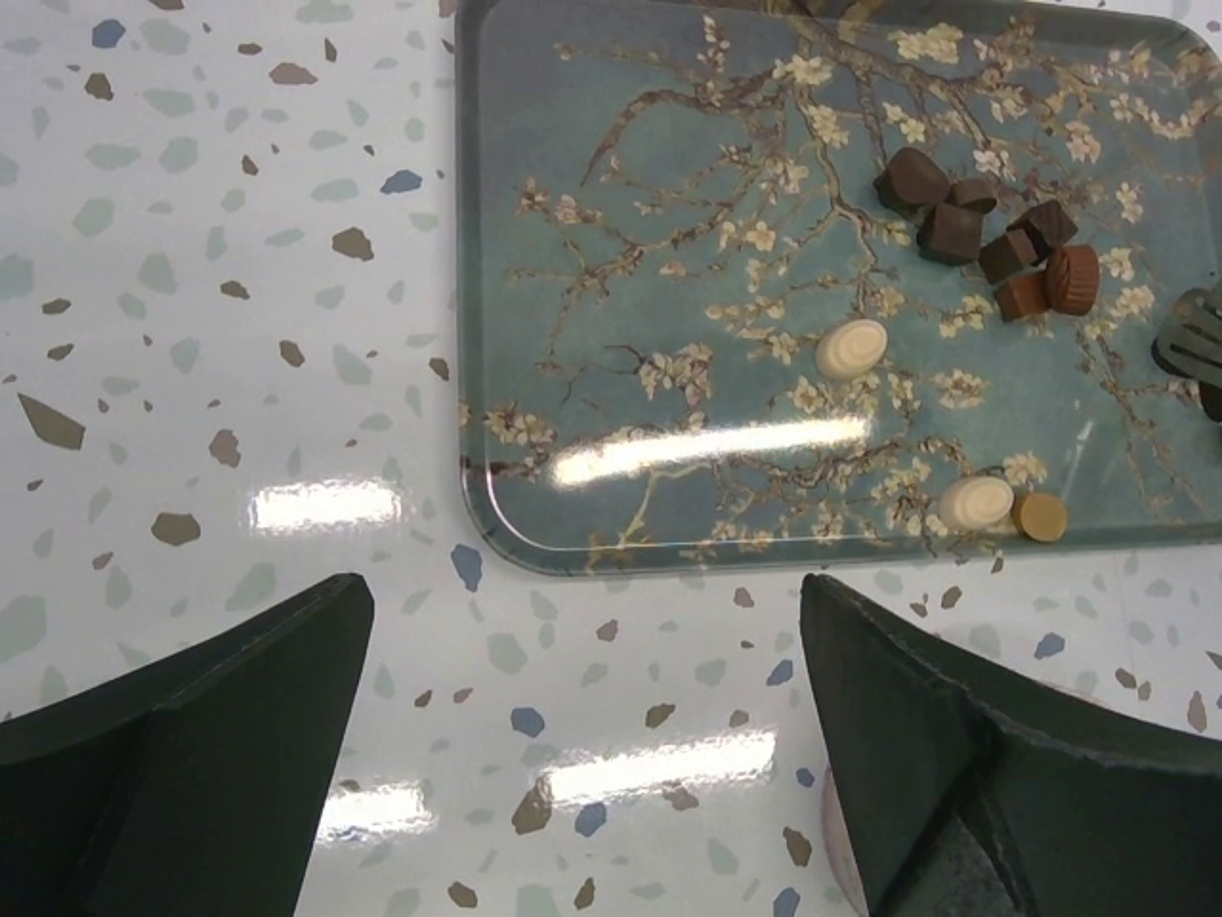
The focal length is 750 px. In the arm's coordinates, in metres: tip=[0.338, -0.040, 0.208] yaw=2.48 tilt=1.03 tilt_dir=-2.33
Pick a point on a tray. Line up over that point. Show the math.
Tray: at (673, 218)
Spot straight below the gripper: (531, 593)
Gap right in the picture ≈ 0.064 m
Gap up in the picture ≈ 0.183 m
Picture right, in the arm's axes = (cos(yaw), sin(yaw)) = (cos(2.48), sin(2.48)) = (-0.789, 0.614)
Picture up, in the arm's axes = (-sin(yaw), cos(yaw)) = (-0.614, -0.789)
Move = gap right × picture right + gap up × picture up = 0.064 × (-0.789, 0.614) + 0.183 × (-0.614, -0.789) = (-0.163, -0.105) m
New position = tip + move = (0.338, -0.040) + (-0.163, -0.105) = (0.175, -0.145) m
Length of the move = √((-0.163)² + (-0.105)²) = 0.194 m
Lined up already (within 0.02 m)? 0.194 ≥ 0.02, so no
